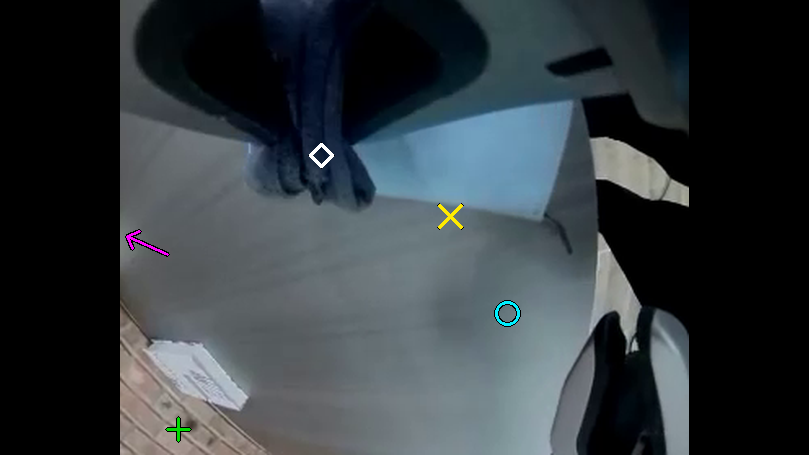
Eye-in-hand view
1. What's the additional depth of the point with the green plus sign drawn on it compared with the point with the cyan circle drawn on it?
9.0 centimetres
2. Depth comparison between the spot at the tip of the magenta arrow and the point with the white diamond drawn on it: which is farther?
The spot at the tip of the magenta arrow
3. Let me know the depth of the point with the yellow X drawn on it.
18.7 centimetres
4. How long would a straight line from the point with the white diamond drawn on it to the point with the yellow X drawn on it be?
11.3 centimetres
